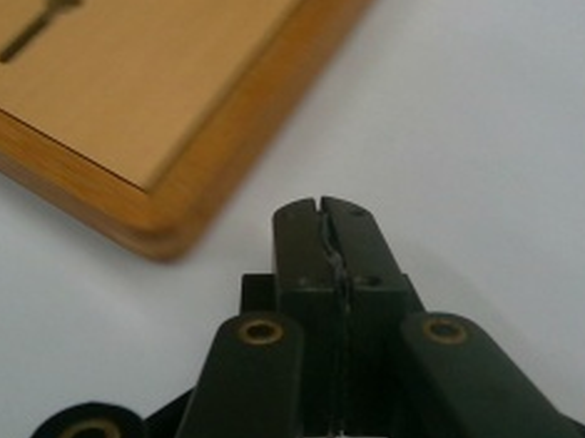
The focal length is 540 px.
Query: What is the true 3D distance from point (474, 115) to point (516, 182)? Use a full sentence.
Result: Measured in 3D, the distance from point (474, 115) to point (516, 182) is 2cm.
Query: Nearer to camera: point (128, 80), or point (342, 352)? Use a full sentence.
Result: For point (128, 80) versus point (342, 352), closer to the camera is point (342, 352).
Query: What's the camera's distance to point (466, 197)? Use a full sentence.
Result: The distance between the lens and point (466, 197) is 13cm.
Query: How far from the camera would you say point (516, 182) is? Use a full sentence.
Result: The camera depth at point (516, 182) is 14cm.
Query: What's the range from the camera to point (168, 237)? Use a full sentence.
Result: The distance from the camera to point (168, 237) is 11cm.
